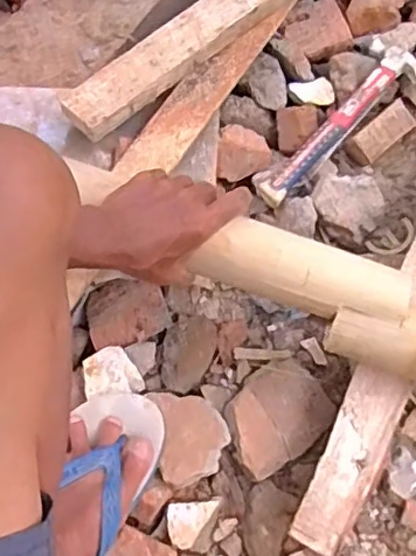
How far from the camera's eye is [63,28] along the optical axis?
83.9cm

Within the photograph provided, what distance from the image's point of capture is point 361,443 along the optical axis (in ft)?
1.993

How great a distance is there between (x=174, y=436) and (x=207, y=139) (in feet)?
1.129

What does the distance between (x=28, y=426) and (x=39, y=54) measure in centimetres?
60.1

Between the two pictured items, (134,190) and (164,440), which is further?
(164,440)

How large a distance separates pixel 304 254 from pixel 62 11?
510 mm

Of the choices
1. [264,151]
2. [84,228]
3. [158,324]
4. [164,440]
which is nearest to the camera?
[84,228]

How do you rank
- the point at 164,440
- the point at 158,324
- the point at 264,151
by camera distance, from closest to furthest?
the point at 164,440 → the point at 158,324 → the point at 264,151

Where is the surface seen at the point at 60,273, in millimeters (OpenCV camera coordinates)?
(-80, -3, 353)

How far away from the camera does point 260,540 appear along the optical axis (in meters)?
0.628

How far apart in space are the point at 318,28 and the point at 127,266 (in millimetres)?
506

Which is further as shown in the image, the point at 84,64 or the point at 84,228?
the point at 84,64

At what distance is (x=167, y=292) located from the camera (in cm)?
72.0

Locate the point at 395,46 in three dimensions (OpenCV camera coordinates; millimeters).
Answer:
(242, -299, 828)

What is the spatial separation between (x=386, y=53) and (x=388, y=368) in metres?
0.438

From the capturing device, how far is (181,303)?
0.724 m

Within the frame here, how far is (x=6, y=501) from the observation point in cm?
35.6

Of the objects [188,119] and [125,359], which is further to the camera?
[188,119]

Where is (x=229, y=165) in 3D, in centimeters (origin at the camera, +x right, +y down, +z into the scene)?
(2.6, -13.8, 79.0)

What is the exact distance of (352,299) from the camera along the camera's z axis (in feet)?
1.899

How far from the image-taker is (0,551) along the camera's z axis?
0.365 meters

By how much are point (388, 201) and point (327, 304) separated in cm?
26.4

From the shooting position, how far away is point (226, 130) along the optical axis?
793 mm
